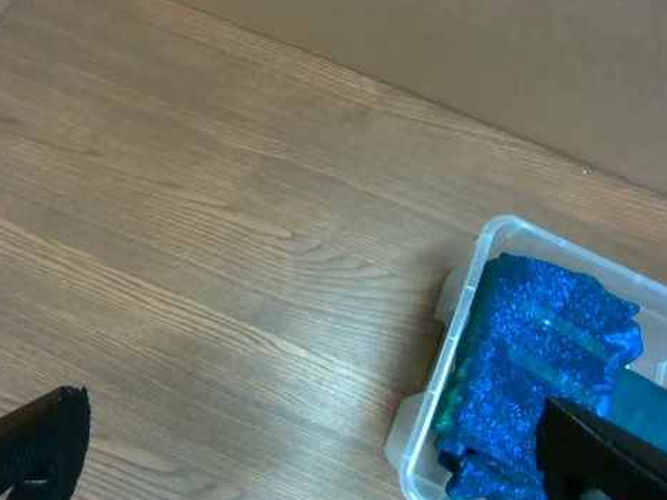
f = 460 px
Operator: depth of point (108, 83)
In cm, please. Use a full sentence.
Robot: Point (108, 83) appears at a camera distance of 58.8 centimeters.
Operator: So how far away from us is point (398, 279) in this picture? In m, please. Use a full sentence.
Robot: The range from the camera to point (398, 279) is 0.563 meters.
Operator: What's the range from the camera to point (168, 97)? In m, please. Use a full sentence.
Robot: Relative to the camera, point (168, 97) sits at a depth of 0.594 meters.
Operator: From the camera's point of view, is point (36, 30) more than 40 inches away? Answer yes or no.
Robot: No
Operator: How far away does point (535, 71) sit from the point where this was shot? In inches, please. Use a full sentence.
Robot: The range from the camera to point (535, 71) is 21.5 inches.
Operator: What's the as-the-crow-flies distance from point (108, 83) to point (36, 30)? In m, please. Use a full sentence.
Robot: Measured in 3D, the distance from point (108, 83) to point (36, 30) is 0.131 meters.
